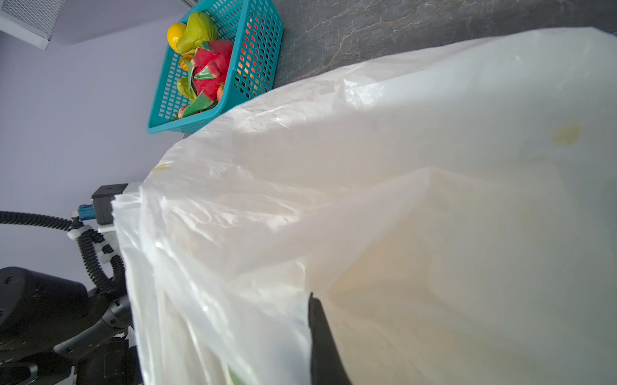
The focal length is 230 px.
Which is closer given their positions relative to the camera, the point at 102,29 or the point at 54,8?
the point at 54,8

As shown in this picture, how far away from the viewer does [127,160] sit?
0.607m

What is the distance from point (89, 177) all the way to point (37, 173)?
85 millimetres

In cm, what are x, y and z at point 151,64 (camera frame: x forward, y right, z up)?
(59.7, -42.5, 32.5)

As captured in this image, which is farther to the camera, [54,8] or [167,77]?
[167,77]

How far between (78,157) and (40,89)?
5.76 inches

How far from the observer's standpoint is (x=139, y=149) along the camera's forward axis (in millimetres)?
620

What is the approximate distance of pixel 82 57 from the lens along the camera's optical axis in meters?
0.505

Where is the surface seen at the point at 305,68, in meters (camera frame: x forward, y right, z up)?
(0.377, -0.005, 0.197)

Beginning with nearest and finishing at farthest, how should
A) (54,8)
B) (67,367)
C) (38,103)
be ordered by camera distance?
1. (67,367)
2. (54,8)
3. (38,103)

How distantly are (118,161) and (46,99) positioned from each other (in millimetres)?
173

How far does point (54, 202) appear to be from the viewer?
525 millimetres

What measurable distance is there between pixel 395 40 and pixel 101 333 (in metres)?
0.464

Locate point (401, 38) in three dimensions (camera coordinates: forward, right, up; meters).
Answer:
(0.279, 0.116, 0.182)

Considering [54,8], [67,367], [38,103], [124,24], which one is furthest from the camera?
[124,24]

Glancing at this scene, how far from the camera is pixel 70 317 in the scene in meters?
0.221

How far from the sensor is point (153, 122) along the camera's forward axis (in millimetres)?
530

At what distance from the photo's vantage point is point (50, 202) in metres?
0.520

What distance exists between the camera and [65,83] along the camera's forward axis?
0.495m

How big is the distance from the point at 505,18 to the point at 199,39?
496 mm

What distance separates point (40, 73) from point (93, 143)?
15.2 cm

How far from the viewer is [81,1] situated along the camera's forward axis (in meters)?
0.483

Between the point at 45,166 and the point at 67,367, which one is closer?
the point at 67,367
